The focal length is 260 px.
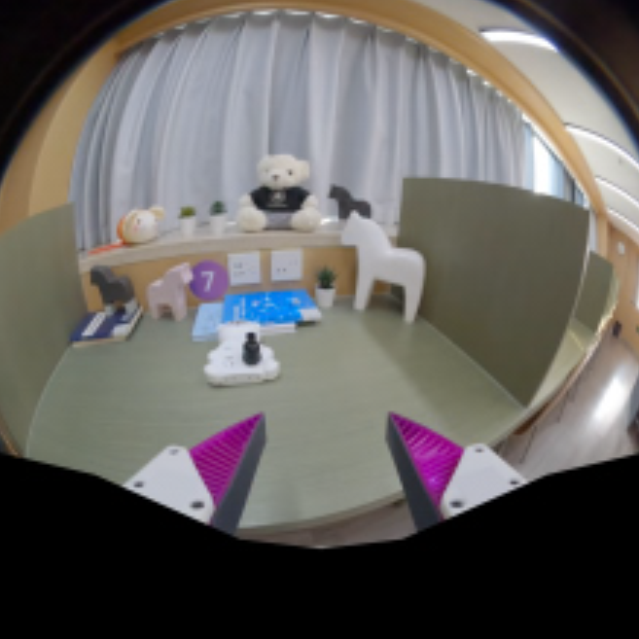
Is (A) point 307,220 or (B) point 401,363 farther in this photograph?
(A) point 307,220

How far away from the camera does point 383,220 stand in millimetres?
1192

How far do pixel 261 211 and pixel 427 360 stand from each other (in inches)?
23.02

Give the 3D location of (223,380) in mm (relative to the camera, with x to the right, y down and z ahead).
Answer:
(-166, 105, 410)

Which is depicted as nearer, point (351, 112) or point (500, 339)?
point (500, 339)

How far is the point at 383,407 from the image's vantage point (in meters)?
0.394

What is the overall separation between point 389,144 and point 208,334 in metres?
1.153

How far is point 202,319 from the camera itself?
589mm

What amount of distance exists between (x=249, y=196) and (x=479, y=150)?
1.342m

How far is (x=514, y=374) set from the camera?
0.379 metres

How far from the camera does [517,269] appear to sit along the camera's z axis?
357mm

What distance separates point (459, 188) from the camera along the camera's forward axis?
1.495ft

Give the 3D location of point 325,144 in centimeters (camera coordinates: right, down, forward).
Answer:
(2.3, -72.3, 87.4)

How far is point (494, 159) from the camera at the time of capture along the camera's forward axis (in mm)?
1061

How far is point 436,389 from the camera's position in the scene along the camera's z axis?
0.426 metres

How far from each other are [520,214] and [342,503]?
1.762 feet

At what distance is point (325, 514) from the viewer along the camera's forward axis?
231 millimetres

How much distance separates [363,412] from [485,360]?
0.997ft

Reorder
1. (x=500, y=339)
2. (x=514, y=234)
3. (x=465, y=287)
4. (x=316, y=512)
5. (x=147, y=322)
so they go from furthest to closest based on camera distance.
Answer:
(x=147, y=322) → (x=465, y=287) → (x=500, y=339) → (x=514, y=234) → (x=316, y=512)

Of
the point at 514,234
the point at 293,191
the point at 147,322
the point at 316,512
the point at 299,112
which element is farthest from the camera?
the point at 299,112

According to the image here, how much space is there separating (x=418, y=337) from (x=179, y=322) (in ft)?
2.001

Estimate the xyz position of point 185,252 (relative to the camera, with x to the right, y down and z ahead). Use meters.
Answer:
(-0.361, -0.180, 0.603)

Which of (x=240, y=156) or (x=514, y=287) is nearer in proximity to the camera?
(x=514, y=287)
